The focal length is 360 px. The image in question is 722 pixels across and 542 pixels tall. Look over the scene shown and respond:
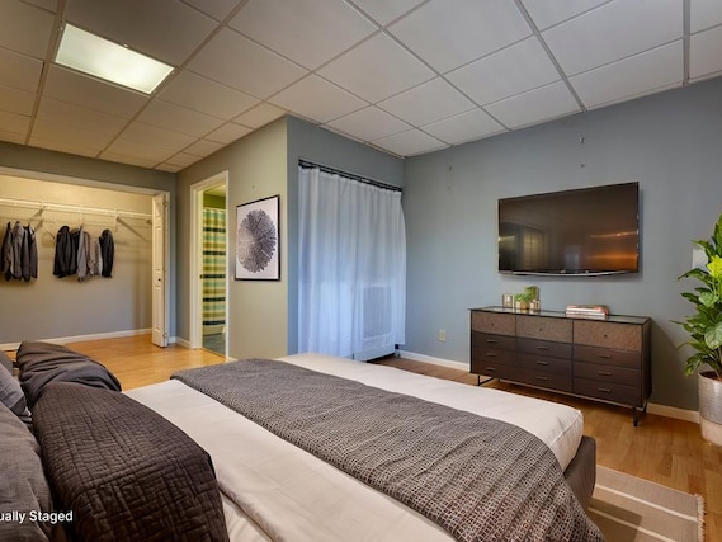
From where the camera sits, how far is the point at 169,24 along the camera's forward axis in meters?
2.09

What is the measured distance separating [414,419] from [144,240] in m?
6.36

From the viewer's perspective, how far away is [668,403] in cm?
280

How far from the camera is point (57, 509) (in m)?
0.68

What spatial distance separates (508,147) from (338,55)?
2.11 metres

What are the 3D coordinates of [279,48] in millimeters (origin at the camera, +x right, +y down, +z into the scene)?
(-521, -1426, 2321)

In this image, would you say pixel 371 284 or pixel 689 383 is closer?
pixel 689 383

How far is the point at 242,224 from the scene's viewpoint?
3937 millimetres

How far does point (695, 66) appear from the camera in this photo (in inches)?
97.5

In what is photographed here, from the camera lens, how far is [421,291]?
14.6ft

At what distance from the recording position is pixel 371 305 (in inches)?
167

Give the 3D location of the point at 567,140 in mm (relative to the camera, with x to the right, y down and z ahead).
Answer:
(1904, -1203, 3312)

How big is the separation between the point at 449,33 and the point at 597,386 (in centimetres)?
270

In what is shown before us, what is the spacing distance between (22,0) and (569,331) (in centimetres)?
406

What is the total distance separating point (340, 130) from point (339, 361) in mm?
2513

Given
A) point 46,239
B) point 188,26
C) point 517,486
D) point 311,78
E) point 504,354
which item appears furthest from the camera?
point 46,239

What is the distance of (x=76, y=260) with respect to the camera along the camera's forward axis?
5375 millimetres

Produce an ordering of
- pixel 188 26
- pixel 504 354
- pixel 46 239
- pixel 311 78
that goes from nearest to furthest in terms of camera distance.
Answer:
pixel 188 26
pixel 311 78
pixel 504 354
pixel 46 239

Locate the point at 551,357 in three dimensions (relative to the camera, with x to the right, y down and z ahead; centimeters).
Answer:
(157, 71, 298)

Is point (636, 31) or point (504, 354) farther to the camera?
point (504, 354)

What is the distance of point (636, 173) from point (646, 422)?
6.42 ft

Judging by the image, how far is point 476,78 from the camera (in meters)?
2.66

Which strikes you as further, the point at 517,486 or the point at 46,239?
the point at 46,239
